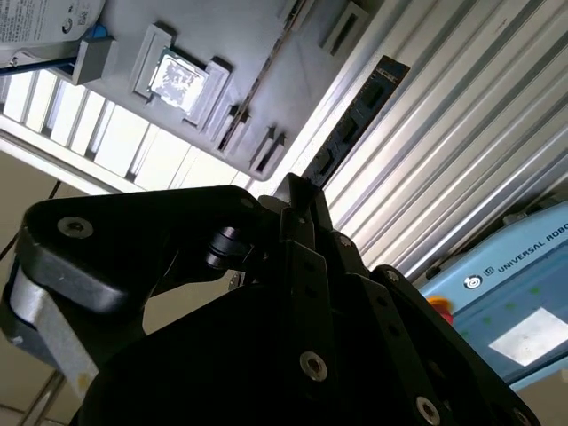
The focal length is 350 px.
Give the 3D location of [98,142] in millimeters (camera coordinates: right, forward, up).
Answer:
(-167, 317, 64)

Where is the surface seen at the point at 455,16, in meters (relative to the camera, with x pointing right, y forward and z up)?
(0.129, 0.259, 0.146)

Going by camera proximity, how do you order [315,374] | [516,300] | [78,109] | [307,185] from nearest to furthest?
[315,374] → [307,185] → [78,109] → [516,300]

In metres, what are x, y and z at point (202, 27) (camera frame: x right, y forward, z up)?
(-0.060, 0.262, 0.138)

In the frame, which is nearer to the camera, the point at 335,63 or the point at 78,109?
the point at 335,63

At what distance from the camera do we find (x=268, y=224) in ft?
0.374

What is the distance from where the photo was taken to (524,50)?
270 mm

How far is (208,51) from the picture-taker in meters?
0.270

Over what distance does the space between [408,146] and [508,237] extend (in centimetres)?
12.2

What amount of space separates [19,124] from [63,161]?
0.146 feet

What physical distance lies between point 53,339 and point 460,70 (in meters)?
0.314

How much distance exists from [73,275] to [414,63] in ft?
0.942

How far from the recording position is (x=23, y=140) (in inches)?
12.62

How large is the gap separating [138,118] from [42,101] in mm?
83

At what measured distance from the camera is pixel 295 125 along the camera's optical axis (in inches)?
11.79

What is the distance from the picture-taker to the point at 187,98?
0.277m

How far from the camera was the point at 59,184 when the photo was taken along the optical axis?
345 mm

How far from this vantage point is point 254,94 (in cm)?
28.6

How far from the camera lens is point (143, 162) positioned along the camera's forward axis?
32.6cm

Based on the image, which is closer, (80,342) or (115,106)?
(80,342)

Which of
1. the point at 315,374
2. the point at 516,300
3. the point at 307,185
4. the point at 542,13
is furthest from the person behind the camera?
the point at 516,300

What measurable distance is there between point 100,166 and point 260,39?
18.9 centimetres
